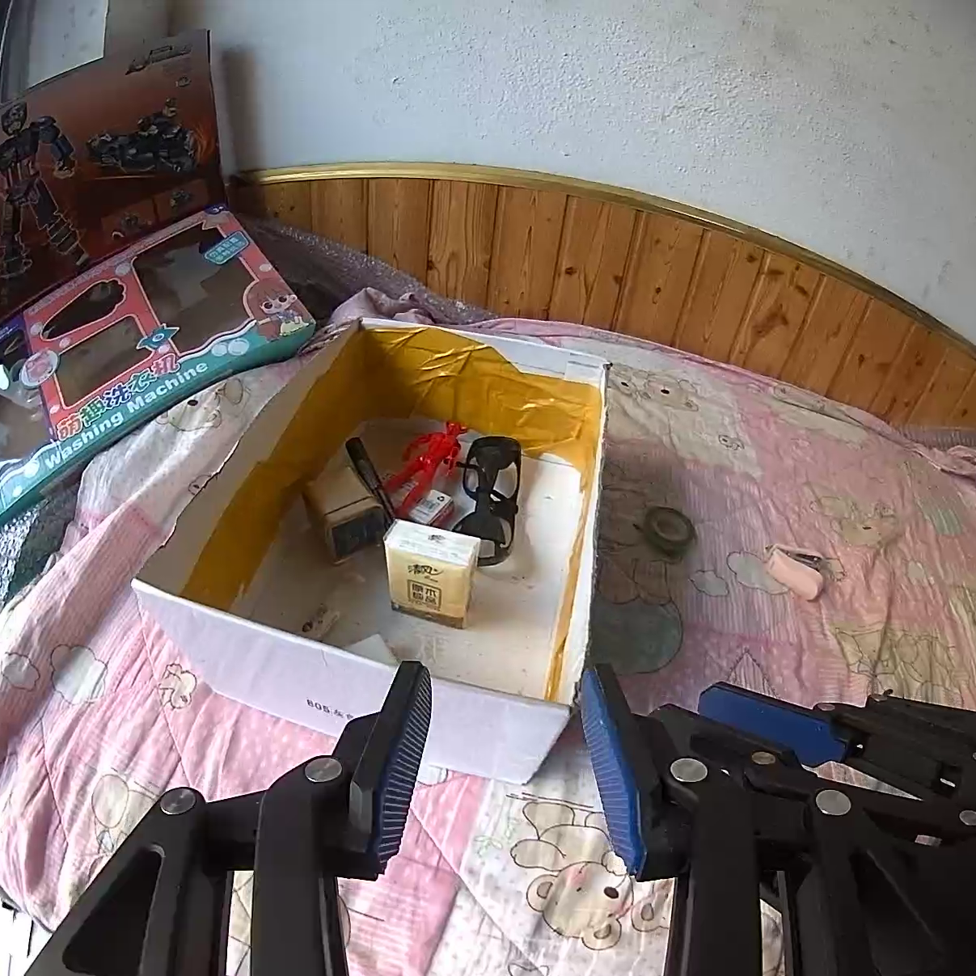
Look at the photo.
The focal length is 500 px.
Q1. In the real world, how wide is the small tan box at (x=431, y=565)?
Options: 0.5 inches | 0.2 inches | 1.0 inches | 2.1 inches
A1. 2.1 inches

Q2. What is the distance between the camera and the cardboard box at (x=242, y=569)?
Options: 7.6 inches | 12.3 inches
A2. 12.3 inches

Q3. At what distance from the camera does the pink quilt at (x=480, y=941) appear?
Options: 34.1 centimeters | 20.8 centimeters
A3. 20.8 centimeters

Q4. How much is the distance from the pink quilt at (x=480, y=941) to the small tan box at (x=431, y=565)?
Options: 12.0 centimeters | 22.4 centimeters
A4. 22.4 centimeters

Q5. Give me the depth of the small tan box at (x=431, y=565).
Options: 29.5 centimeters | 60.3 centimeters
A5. 29.5 centimeters

